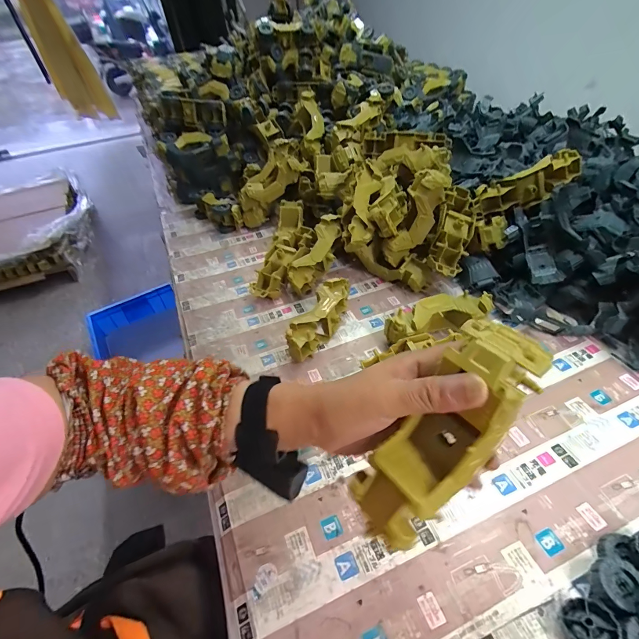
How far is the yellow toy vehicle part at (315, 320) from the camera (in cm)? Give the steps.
Edges: (348, 281), (290, 355)
Real span ≈ 15.2 cm
Apparent span = sqrt((348 - 290)^2 + (355 - 281)^2) = 94 px
Focal length ≈ 340 px
Distance from the camera = focal length * real span / apparent span = 340 * 15.2 / 94 = 55.0 cm
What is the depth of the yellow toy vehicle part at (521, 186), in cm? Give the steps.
Edges: (474, 210), (582, 162)
Real span ≈ 19.8 cm
Apparent span = sqrt((582 - 474)^2 + (210 - 162)^2) = 118 px
Distance from the camera = focal length * real span / apparent span = 340 * 19.8 / 118 = 57.1 cm
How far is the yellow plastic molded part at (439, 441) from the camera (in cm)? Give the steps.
Edges: (520, 332), (370, 535)
Real span ≈ 17.0 cm
Apparent span = sqrt((520 - 370)^2 + (535 - 332)^2) = 252 px
Distance from the camera = focal length * real span / apparent span = 340 * 17.0 / 252 = 22.9 cm
